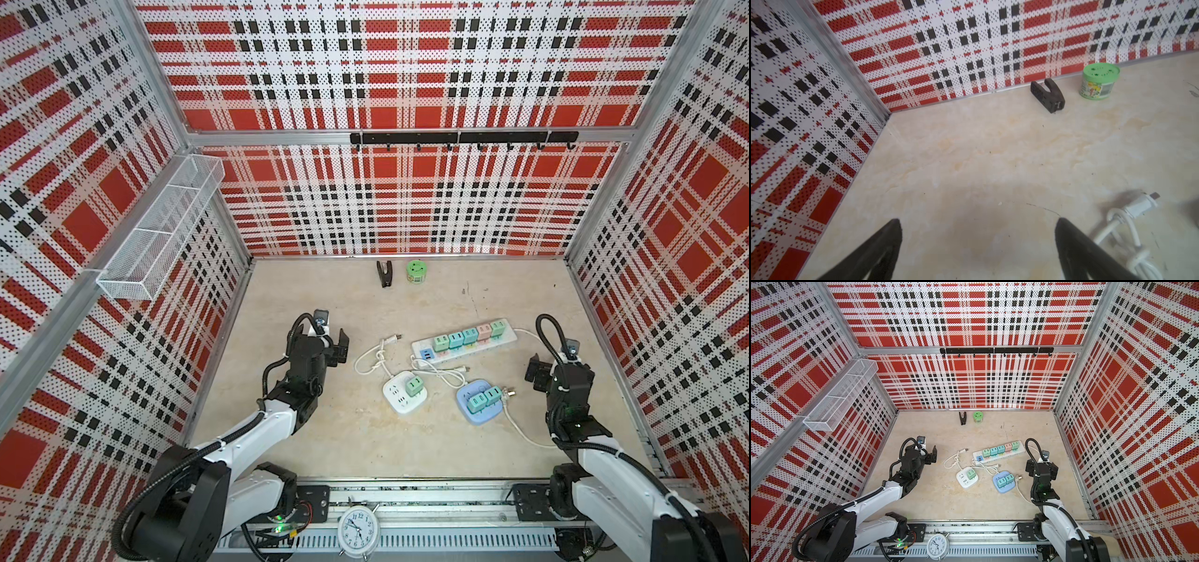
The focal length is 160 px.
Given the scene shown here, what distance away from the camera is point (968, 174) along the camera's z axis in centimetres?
30.4

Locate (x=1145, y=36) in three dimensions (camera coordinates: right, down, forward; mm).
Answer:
(474, -270, 444)

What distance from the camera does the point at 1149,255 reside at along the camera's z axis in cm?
18.1

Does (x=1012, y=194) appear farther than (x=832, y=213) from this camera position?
No

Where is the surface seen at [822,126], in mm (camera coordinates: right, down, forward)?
(-372, -26, 372)

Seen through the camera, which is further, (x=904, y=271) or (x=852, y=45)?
(x=852, y=45)

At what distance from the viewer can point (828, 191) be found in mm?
364

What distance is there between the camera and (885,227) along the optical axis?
8.3 centimetres

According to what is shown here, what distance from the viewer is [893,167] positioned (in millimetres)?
359

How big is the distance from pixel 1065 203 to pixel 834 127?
53.5 centimetres

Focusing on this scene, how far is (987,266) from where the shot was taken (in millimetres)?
205

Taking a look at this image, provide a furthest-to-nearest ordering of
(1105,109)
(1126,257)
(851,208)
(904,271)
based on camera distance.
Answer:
1. (1105,109)
2. (851,208)
3. (904,271)
4. (1126,257)

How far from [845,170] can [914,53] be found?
35.0cm

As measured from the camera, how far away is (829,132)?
0.388 m

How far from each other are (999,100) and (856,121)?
42.4 centimetres

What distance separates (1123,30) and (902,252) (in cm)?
70.8

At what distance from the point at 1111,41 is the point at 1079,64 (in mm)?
88

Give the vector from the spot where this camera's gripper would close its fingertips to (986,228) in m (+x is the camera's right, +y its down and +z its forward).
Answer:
(0.013, 0.075, 0.141)

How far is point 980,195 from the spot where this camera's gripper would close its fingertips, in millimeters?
182

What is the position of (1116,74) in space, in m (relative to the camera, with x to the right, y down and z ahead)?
(0.290, -0.125, 0.331)

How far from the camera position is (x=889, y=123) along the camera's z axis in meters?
0.483

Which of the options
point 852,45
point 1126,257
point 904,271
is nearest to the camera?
point 1126,257

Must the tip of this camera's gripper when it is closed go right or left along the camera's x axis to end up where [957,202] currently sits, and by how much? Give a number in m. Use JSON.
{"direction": "left", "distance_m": 0.034}

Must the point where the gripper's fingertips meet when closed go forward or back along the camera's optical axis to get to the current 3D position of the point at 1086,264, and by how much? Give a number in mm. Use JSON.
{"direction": "back", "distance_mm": 26}

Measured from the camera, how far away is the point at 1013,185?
10.63 inches

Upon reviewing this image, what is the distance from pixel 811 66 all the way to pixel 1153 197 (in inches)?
27.01
